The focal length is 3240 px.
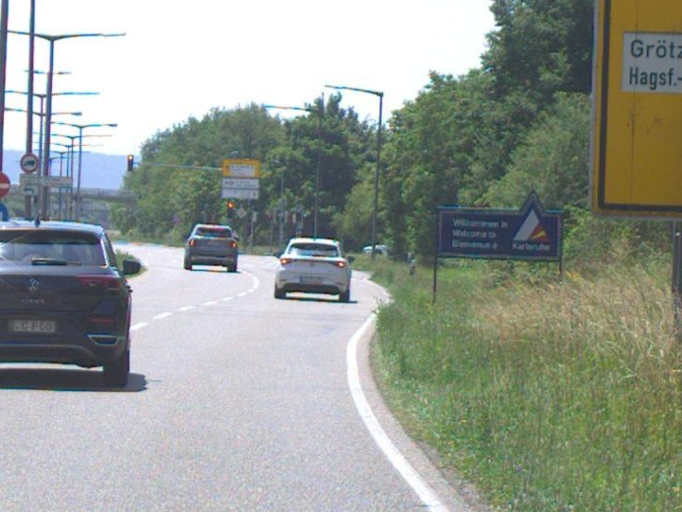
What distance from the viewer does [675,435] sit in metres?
22.7

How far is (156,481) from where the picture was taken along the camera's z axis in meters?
19.1

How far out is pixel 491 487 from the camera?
19368 mm

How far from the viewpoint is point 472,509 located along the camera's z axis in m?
17.8

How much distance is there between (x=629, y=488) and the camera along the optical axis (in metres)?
18.2
